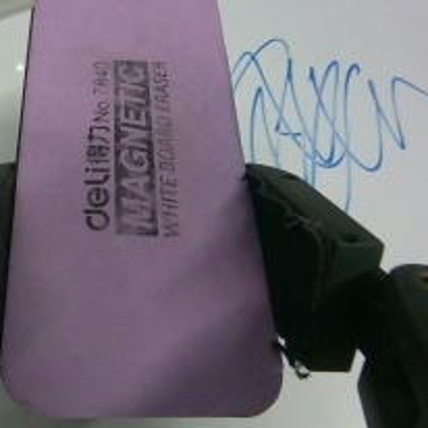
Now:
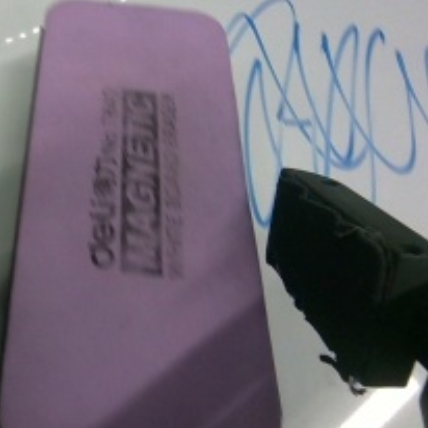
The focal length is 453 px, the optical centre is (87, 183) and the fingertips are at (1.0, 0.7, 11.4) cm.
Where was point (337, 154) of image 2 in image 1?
[321, 157]
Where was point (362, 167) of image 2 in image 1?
[340, 166]
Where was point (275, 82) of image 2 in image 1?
[273, 104]
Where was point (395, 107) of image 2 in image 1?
[367, 122]
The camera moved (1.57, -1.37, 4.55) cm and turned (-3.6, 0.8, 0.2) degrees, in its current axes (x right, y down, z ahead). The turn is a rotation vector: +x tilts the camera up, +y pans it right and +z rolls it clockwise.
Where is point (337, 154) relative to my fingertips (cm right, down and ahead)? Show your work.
In image 1: (321, 157)
Lens distortion: small
Corrected for the turn = (321, 157) rotated by (3.6, -0.8, -0.2) degrees = (314, 128)
Parallax in y = 128 - 154 = -26 px
Pixels from centre = 128 - 183 = -55 px
Depth = (focal length × move down - pixels from centre × move ahead) / parallax = (453 × (-1.37) - (-55) × 4.55) / (-26) = (-620.61 - (-250.25)) / (-26) = -370.36 / (-26) = 14.2 cm
Right of the camera = (x - centre x) × depth / focal length = (337 - 87) × 14.2 / 453 = 7.8 cm
Down from the camera = (y - centre y) × depth / focal length = (154 - 183) × 14.2 / 453 = -0.9 cm
Offset = (right, down, depth) - fingertips = (7.8, -0.9, 14.2) - (1.0, 0.7, 11.4) = (6.8, -1.6, 2.8) cm
Between the fingers? no
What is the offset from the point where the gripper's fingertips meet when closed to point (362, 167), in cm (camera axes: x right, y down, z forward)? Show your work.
In image 1: (340, 166)
Lens distortion: small
Corrected for the turn = (340, 166) rotated by (3.6, -0.8, -0.2) degrees = (333, 137)
Parallax in y = 137 - 167 = -30 px
Pixels from centre = 137 - 183 = -46 px
Depth = (focal length × move down - pixels from centre × move ahead) / parallax = (453 × (-1.37) - (-46) × 4.55) / (-30) = (-620.61 - (-209.3)) / (-30) = -411.31 / (-30) = 13.7 cm
Right of the camera = (x - centre x) × depth / focal length = (362 - 87) × 13.7 / 453 = 8.3 cm
Down from the camera = (y - centre y) × depth / focal length = (167 - 183) × 13.7 / 453 = -0.5 cm
Offset = (right, down, depth) - fingertips = (8.3, -0.5, 13.7) - (1.0, 0.7, 11.4) = (7.3, -1.2, 2.3) cm
Between the fingers? no
